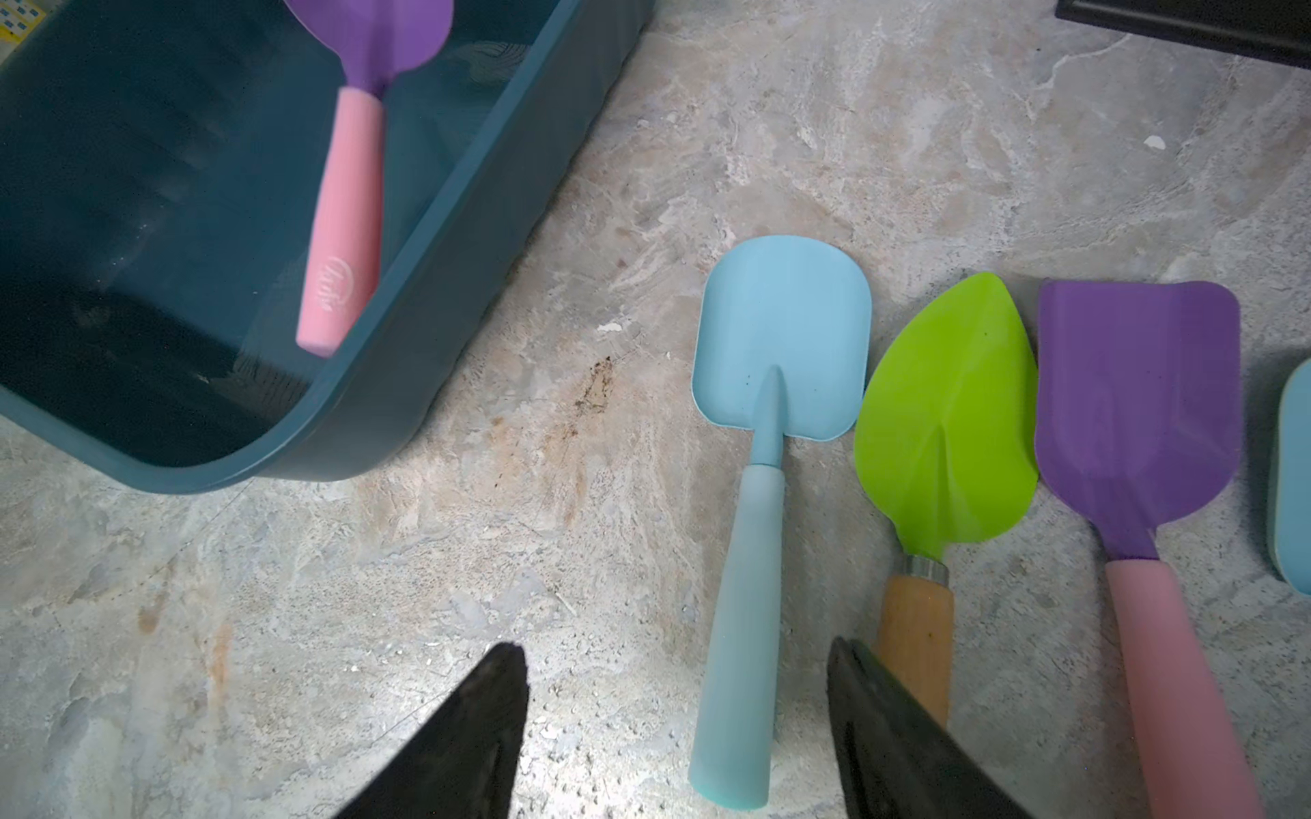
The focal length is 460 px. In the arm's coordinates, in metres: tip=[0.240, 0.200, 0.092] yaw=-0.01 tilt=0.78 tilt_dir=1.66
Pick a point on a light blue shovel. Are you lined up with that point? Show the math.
Light blue shovel: pixel (785, 302)
Spot straight below the gripper: (686, 620)
Offset right in the picture ≈ 0.045 m
Offset up in the picture ≈ 0.124 m
Picture right, in the arm's axes = (cos(yaw), sin(yaw)) = (cos(-0.01), sin(-0.01)) = (1.000, -0.010)
Picture up, in the arm's axes = (-sin(yaw), cos(yaw)) = (0.010, 1.000)
Move = offset right * picture right + offset up * picture up = 0.045 * (1.000, -0.010) + 0.124 * (0.010, 1.000) = (0.046, 0.124) m
Target = tip + move = (0.240, 0.200) + (0.046, 0.124) = (0.286, 0.324) m
Length of the move = sqrt(0.046^2 + 0.124^2) = 0.132 m
Lined up (within 0.02 m)? 0.132 >= 0.02, so no
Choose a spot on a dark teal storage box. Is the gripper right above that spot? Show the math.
Dark teal storage box: pixel (166, 104)
Spot straight below the gripper: (686, 620)
Offset right in the picture ≈ -0.277 m
Offset up in the picture ≈ 0.235 m
Picture right, in the arm's axes = (cos(yaw), sin(yaw)) = (cos(-0.01), sin(-0.01)) = (1.000, -0.010)
Picture up, in the arm's axes = (-sin(yaw), cos(yaw)) = (0.010, 1.000)
Move = offset right * picture right + offset up * picture up = -0.277 * (1.000, -0.010) + 0.235 * (0.010, 1.000) = (-0.275, 0.238) m
Target = tip + move = (0.240, 0.200) + (-0.275, 0.238) = (-0.035, 0.438) m
Length of the move = sqrt((-0.275)^2 + 0.238^2) = 0.364 m
Lined up (within 0.02 m)? 0.364 >= 0.02, so no
